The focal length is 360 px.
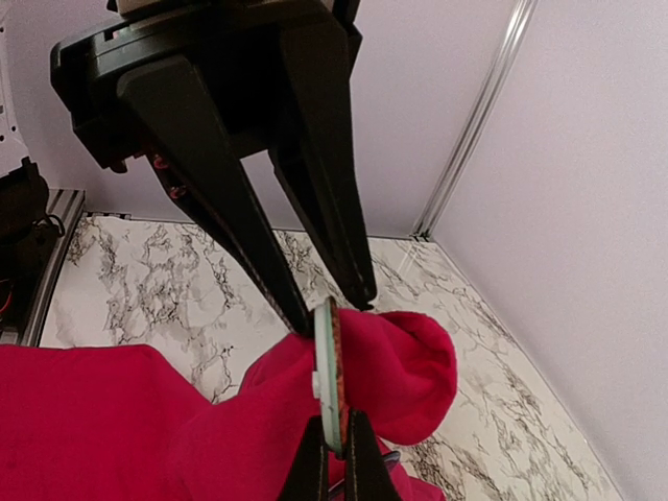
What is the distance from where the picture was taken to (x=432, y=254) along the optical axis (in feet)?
2.39

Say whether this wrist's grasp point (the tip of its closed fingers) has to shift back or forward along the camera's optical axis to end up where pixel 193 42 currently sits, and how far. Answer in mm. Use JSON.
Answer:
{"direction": "back", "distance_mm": 17}

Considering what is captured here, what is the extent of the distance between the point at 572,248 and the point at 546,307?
11.3cm

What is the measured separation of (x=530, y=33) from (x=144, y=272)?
0.83m

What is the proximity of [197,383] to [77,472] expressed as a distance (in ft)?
0.51

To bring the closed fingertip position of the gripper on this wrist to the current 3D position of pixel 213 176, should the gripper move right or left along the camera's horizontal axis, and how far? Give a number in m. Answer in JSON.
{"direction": "left", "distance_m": 0.027}

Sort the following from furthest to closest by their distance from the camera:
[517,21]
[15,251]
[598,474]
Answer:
[517,21], [598,474], [15,251]

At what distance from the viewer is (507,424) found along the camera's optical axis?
406mm

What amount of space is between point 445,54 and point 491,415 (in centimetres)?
63.2

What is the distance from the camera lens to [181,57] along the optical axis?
0.08 meters

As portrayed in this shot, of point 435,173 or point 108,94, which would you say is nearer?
point 108,94

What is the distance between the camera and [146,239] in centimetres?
49.1

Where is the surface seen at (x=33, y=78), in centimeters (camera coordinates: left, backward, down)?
(46.6, -39.7, -27.0)

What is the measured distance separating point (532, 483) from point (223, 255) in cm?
53.4

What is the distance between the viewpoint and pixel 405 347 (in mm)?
146

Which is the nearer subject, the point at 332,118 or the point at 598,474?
the point at 332,118

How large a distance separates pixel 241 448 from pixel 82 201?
59.7 cm

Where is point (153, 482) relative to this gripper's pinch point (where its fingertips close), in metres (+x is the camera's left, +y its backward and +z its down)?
(0.146, -0.141, 0.146)

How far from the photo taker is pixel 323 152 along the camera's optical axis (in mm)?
87

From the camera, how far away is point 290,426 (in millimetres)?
95

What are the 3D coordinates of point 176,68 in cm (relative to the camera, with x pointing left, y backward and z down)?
(3.6, -7.5, -4.3)

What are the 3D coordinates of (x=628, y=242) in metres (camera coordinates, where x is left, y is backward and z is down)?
(-0.465, -0.415, -0.008)

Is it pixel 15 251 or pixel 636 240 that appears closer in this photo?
pixel 15 251

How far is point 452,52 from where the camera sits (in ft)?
1.99

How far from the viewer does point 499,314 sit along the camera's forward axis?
63.9 cm

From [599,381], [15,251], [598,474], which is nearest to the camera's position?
[15,251]

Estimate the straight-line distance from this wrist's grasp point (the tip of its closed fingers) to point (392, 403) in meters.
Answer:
0.04
